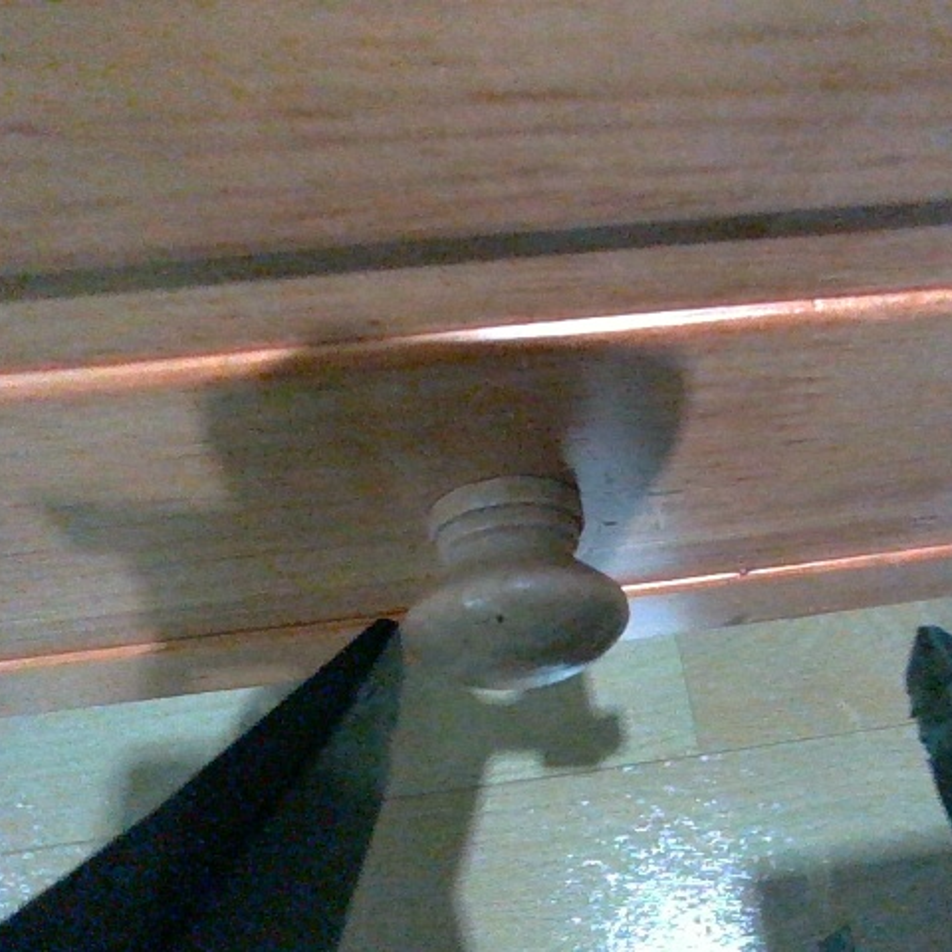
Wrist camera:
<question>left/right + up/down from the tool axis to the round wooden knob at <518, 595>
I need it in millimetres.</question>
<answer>left 15; up 20</answer>
